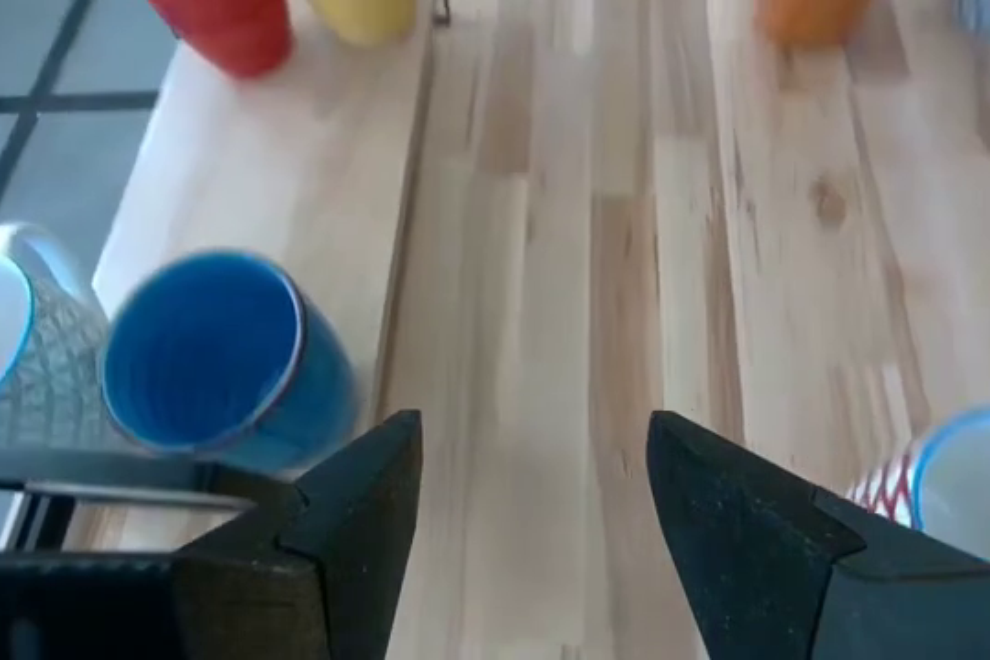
Pushing the red-patterned white mug at x=976, y=486 in a straight line until it touches the blue mug at x=222, y=365: which way does the red-patterned white mug at x=976, y=486 travel in the camera's view, left or right?
(A) right
(B) left
Answer: B
Turn the picture a quarter turn counterclockwise: would the red-patterned white mug at x=976, y=486 be above or below the blue mug at x=222, y=365?
(A) above
(B) below
Answer: A
If the photo is cropped starting at the upper edge, would the red-patterned white mug at x=976, y=486 be removed before the blue mug at x=222, y=365?
(A) yes
(B) no
Answer: B
